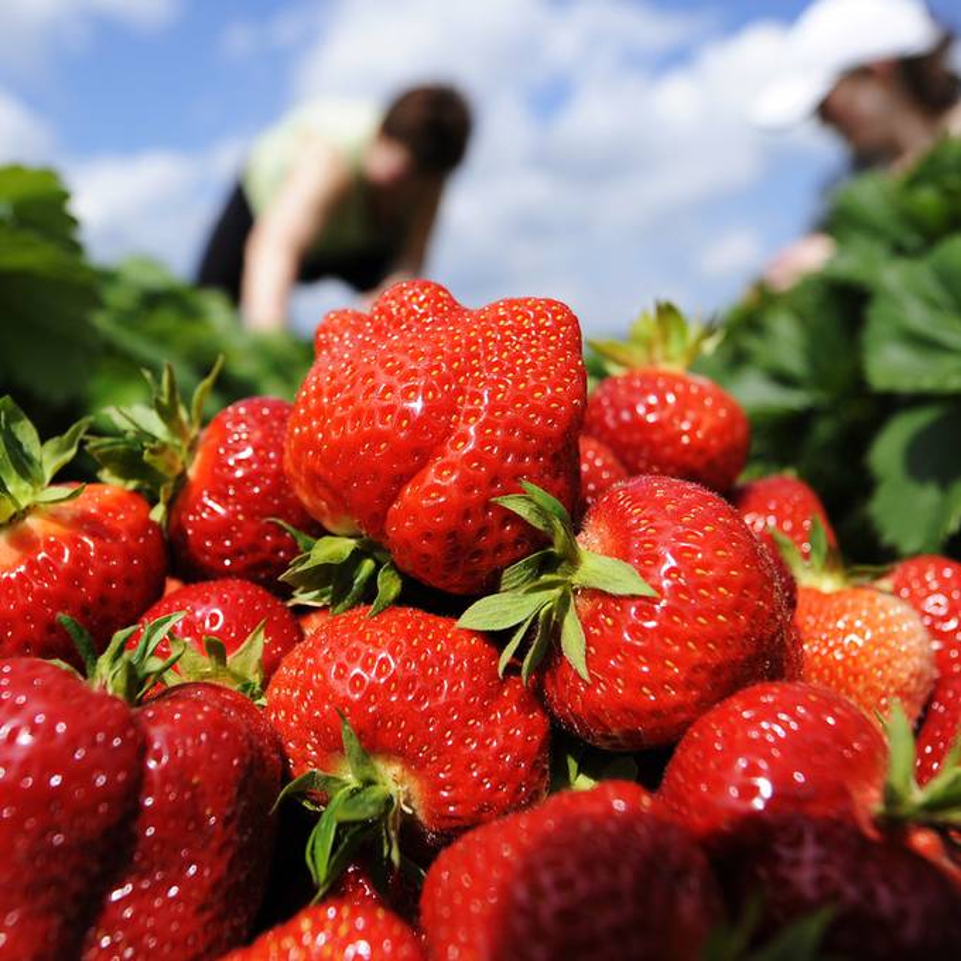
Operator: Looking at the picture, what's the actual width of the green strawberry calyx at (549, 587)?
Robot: about 2.6 centimetres
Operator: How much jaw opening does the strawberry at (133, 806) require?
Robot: about 4.9 centimetres
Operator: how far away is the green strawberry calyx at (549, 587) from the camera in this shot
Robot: about 23.1 centimetres
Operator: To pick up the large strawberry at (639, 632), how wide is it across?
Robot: about 3.9 centimetres
